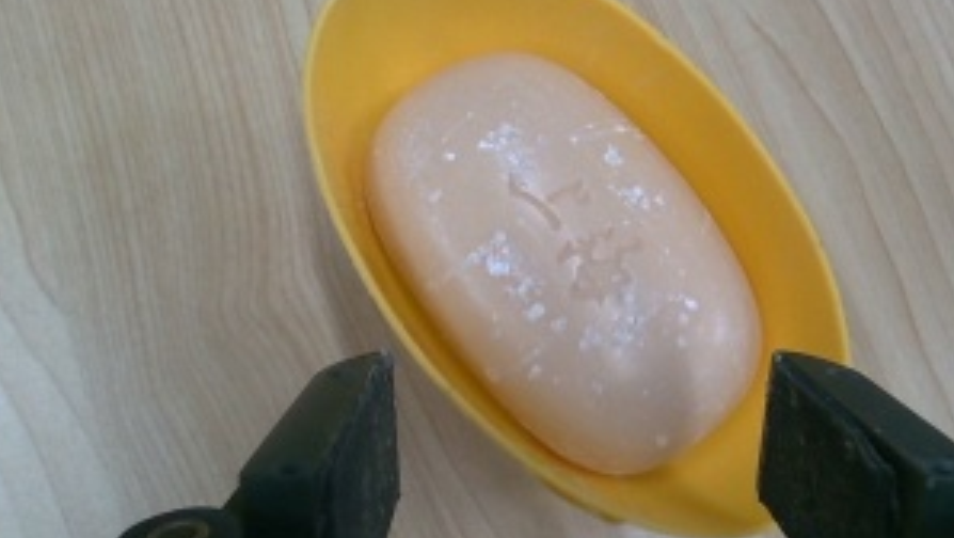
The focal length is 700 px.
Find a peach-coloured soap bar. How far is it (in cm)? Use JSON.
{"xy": [555, 241], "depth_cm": 13.9}
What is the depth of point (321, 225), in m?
0.18
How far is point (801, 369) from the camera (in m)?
0.09
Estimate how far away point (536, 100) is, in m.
0.15
